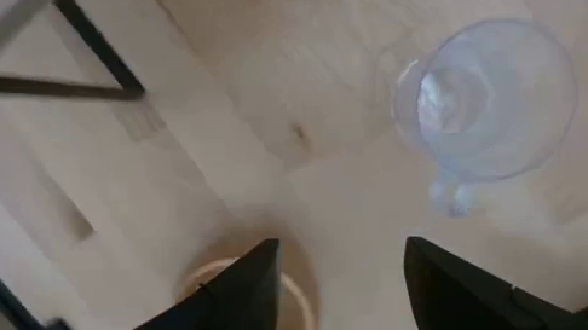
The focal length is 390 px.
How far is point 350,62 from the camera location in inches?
9.99

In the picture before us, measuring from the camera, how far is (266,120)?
0.868ft

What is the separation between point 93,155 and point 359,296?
0.22 metres

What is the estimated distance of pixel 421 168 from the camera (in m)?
0.26

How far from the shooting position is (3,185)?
288 millimetres

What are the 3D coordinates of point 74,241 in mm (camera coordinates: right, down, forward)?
(-165, 57, 292)

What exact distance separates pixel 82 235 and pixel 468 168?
11.08 inches

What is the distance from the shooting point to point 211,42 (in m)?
0.26

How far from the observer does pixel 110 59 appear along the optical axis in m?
0.27

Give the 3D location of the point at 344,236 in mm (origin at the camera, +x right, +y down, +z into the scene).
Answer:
(36, 51, 274)

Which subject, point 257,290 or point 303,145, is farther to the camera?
point 303,145

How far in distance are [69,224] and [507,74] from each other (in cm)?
32.2

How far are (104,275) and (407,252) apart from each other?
26.8cm

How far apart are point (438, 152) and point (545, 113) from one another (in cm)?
7.2

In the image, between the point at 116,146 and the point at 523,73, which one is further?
the point at 116,146

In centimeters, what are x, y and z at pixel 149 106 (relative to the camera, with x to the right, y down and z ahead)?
(-9.8, -3.9, 26.9)

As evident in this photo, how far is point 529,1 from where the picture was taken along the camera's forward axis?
23.9 cm

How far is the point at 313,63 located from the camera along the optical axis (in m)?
0.26

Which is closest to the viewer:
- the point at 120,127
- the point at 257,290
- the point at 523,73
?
the point at 257,290

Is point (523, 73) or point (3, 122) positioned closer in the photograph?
point (523, 73)

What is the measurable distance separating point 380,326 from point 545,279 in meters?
0.12

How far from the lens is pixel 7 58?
0.884 ft

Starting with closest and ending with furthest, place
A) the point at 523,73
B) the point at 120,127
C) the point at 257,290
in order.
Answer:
the point at 257,290 < the point at 523,73 < the point at 120,127
